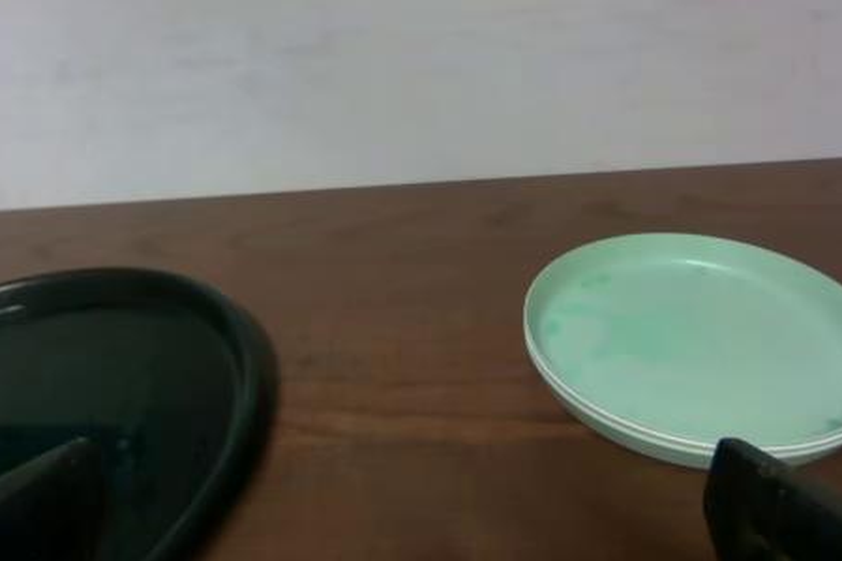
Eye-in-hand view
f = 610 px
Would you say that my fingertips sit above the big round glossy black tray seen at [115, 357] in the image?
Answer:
nope
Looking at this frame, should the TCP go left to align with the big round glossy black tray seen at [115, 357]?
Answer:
yep
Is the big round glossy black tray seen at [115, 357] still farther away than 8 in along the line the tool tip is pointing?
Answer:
yep
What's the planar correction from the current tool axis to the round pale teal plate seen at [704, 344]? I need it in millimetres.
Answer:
179 mm to the right; 116 mm down
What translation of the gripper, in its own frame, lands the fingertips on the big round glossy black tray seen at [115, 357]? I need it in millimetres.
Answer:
199 mm to the left; 161 mm down; 288 mm forward
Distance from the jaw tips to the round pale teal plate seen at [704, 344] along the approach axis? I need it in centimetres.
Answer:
23.5 cm
